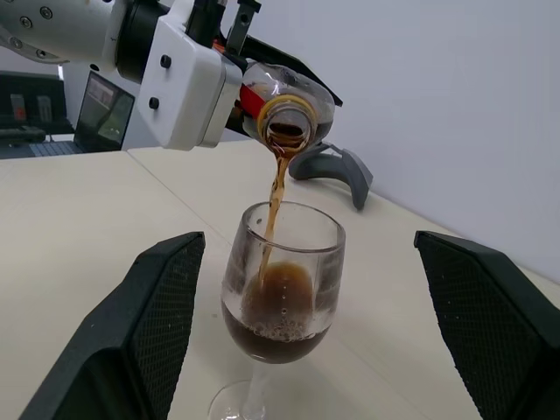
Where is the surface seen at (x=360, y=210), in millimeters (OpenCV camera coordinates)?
(154, 1, 622)

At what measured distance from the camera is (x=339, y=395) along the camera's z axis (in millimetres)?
288

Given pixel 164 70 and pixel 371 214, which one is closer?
pixel 164 70

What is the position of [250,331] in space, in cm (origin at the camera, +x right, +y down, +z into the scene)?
(-1.2, 6.2, 17.8)

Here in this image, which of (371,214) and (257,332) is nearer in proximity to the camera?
(257,332)

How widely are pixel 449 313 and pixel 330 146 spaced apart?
0.601 metres

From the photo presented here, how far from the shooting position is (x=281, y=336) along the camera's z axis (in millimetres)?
174

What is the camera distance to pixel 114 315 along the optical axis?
0.062 meters

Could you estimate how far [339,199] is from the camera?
650 mm

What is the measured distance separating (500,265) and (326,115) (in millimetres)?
130

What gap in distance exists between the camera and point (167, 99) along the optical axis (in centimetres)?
14.5

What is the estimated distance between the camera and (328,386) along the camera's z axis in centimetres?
29.5

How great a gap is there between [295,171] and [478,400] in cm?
60.9

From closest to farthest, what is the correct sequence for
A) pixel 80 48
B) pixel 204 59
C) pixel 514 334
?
1. pixel 514 334
2. pixel 204 59
3. pixel 80 48

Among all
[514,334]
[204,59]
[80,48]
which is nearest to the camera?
[514,334]

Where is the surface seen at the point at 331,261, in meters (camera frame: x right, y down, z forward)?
(0.029, 0.026, 0.174)

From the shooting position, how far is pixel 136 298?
6.5 cm

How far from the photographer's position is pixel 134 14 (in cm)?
18.3

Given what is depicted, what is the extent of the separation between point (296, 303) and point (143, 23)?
0.552 ft

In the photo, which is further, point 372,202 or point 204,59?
point 372,202

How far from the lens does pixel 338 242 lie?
0.183m

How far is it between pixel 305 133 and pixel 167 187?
44.2 cm

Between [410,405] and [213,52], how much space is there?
0.309 metres
